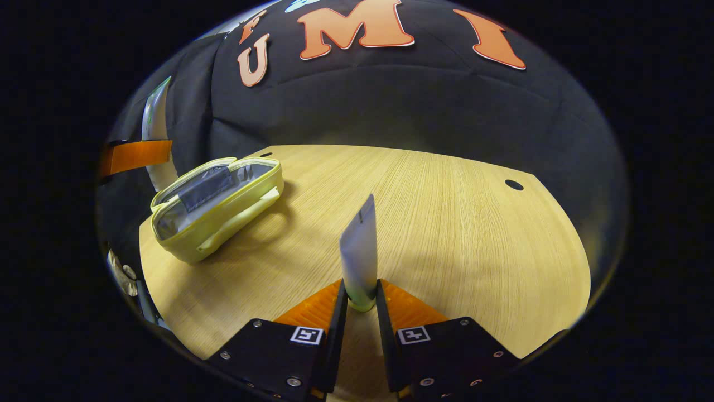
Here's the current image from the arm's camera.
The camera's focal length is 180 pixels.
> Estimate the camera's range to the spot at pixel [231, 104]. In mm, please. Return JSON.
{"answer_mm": 562}
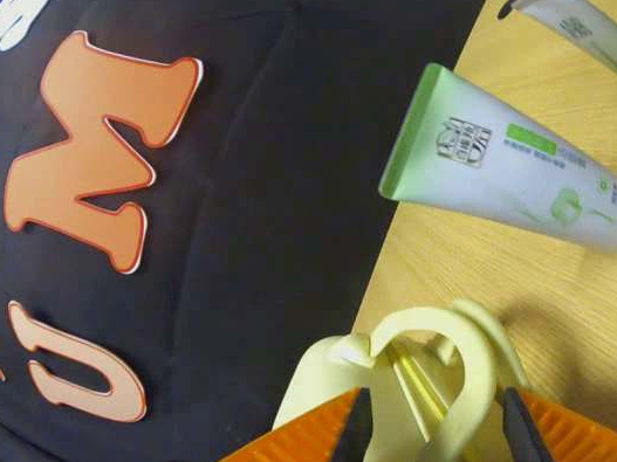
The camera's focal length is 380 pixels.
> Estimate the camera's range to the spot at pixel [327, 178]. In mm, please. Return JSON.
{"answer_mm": 665}
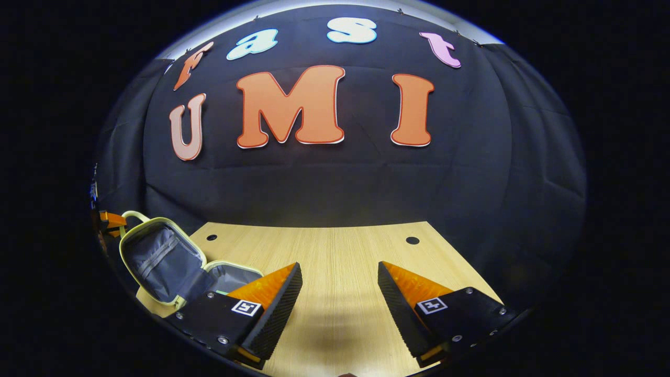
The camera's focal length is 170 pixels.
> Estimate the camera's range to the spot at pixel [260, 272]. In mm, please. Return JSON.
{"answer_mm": 351}
